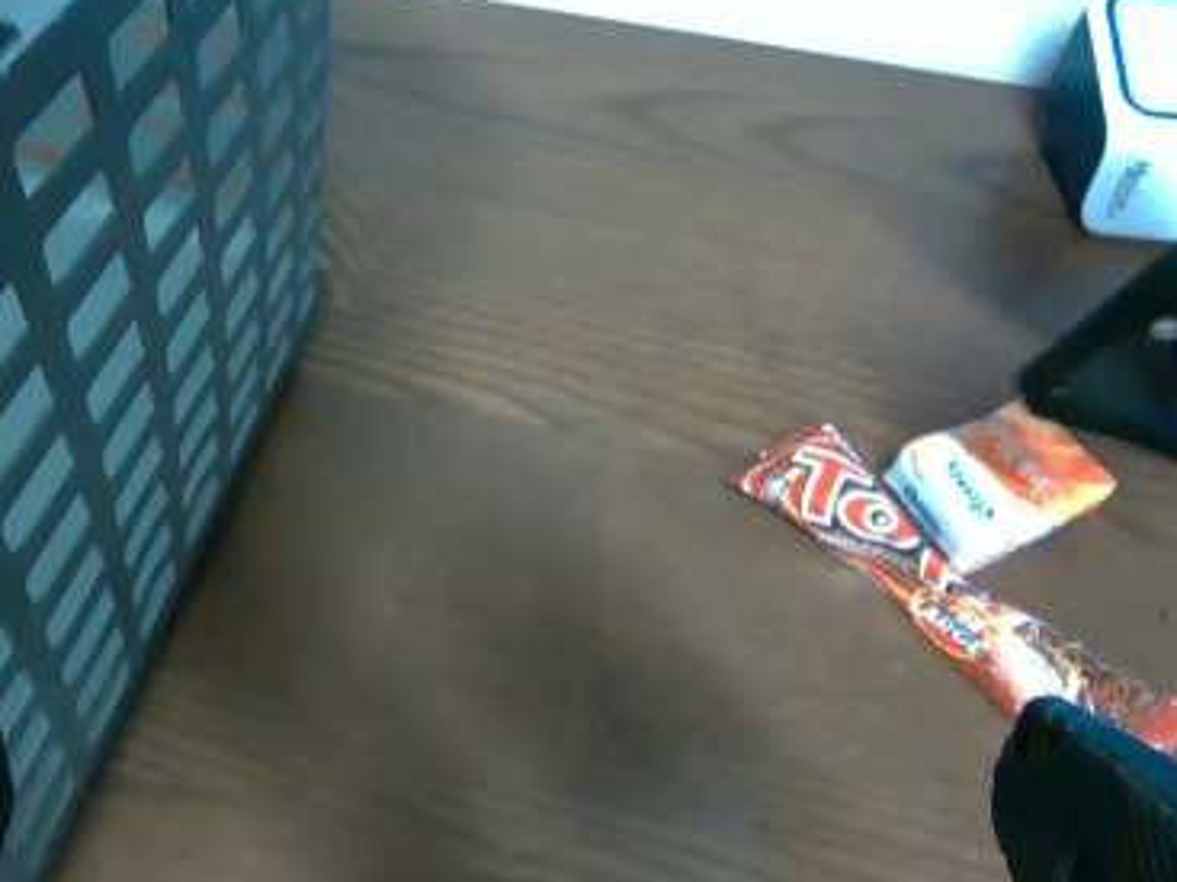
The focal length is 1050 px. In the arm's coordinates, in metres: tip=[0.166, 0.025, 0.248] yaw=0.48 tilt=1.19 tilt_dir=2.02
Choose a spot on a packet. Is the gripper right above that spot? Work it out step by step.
Packet: pixel (1005, 489)
Where the gripper would land: below the picture
Gap right in the picture ~ 0.215 m
Gap up in the picture ~ 0.203 m
Picture right, in the arm's axes = (cos(yaw), sin(yaw)) = (cos(0.48), sin(0.48)) = (0.887, 0.462)
Picture up, in the arm's axes = (-sin(yaw), cos(yaw)) = (-0.462, 0.887)
Move = gap right * picture right + gap up * picture up = 0.215 * (0.887, 0.462) + 0.203 * (-0.462, 0.887) = (0.097, 0.279) m
Target = tip + move = (0.166, 0.025) + (0.097, 0.279) = (0.263, 0.304) m
Distance to move = sqrt(0.097**2 + 0.279**2) = 0.295 m
Lined up (within 0.02 m)? 0.295 >= 0.02, so no
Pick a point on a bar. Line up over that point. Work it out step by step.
Bar: pixel (970, 604)
Where the gripper would land: below the picture
Gap right in the picture ~ 0.194 m
Gap up in the picture ~ 0.159 m
Picture right, in the arm's axes = (cos(yaw), sin(yaw)) = (cos(0.48), sin(0.48)) = (0.887, 0.462)
Picture up, in the arm's axes = (-sin(yaw), cos(yaw)) = (-0.462, 0.887)
Move = gap right * picture right + gap up * picture up = 0.194 * (0.887, 0.462) + 0.159 * (-0.462, 0.887) = (0.099, 0.231) m
Target = tip + move = (0.166, 0.025) + (0.099, 0.231) = (0.265, 0.256) m
Distance to move = sqrt(0.099**2 + 0.231**2) = 0.251 m
Lined up already (within 0.02 m)? 0.251 >= 0.02, so no
